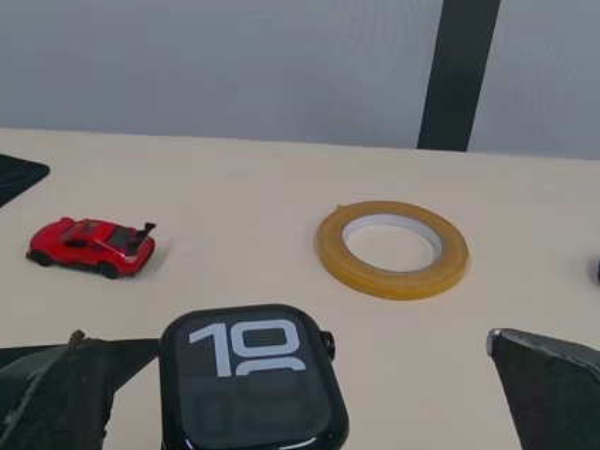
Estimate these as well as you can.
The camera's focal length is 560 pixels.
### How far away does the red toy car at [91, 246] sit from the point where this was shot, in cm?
Maybe 42.7cm.

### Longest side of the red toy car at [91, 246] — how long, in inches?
around 3.9in

